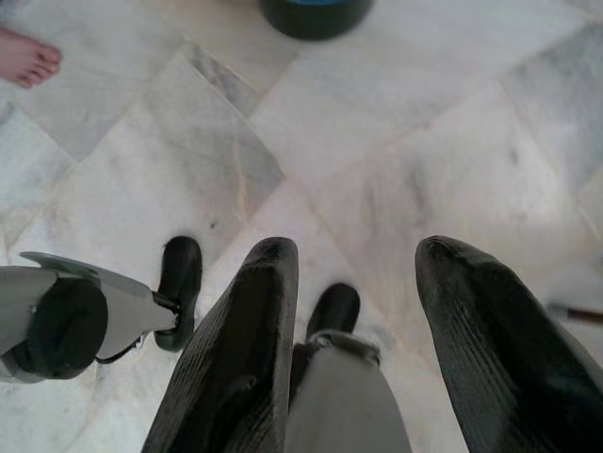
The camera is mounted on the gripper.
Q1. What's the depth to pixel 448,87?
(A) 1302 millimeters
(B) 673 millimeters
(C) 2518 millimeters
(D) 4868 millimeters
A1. B

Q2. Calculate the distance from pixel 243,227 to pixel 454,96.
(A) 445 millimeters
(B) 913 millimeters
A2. A

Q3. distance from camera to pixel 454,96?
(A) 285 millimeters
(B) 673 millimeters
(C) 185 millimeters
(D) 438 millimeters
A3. B

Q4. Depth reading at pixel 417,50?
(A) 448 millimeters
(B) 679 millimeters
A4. B

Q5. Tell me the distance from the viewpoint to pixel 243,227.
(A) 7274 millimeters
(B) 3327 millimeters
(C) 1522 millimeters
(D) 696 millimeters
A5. D

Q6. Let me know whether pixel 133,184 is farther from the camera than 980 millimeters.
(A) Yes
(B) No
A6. B

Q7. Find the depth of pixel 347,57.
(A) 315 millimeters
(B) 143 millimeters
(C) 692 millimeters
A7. C

